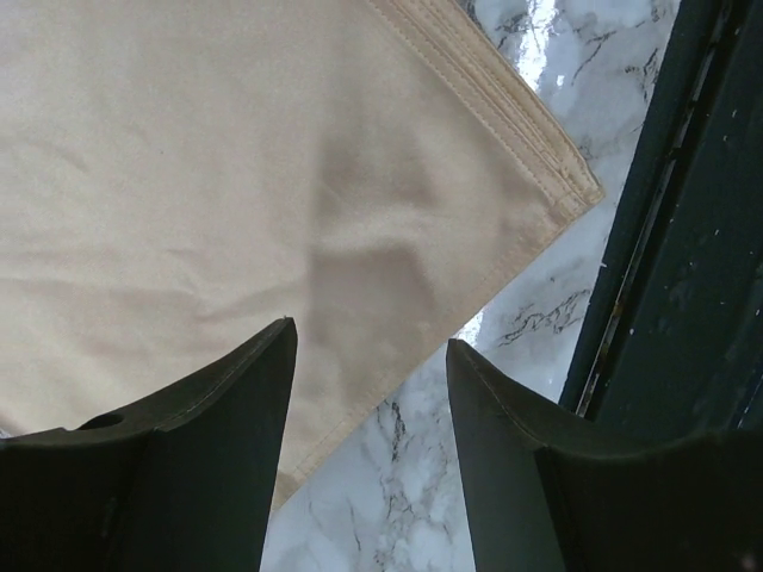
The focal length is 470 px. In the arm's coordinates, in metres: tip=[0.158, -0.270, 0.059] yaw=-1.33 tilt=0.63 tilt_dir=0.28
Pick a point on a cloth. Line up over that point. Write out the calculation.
Cloth: pixel (227, 167)
Where the gripper would land: (372, 310)
Error right in the image ≈ -0.055 m
Error up in the image ≈ 0.058 m
Image right, in the arm's axes = (cos(yaw), sin(yaw)) = (cos(-1.33), sin(-1.33)) = (0.238, -0.971)
Image up, in the arm's axes = (-sin(yaw), cos(yaw)) = (0.971, 0.238)
Move = error right * image right + error up * image up = -0.055 * (0.238, -0.971) + 0.058 * (0.971, 0.238) = (0.043, 0.067) m
Target = tip + move = (0.158, -0.270) + (0.043, 0.067) = (0.201, -0.203) m
Length of the move = sqrt(0.043^2 + 0.067^2) = 0.080 m
Lined up to begin with (within 0.02 m)? 0.080 >= 0.02, so no
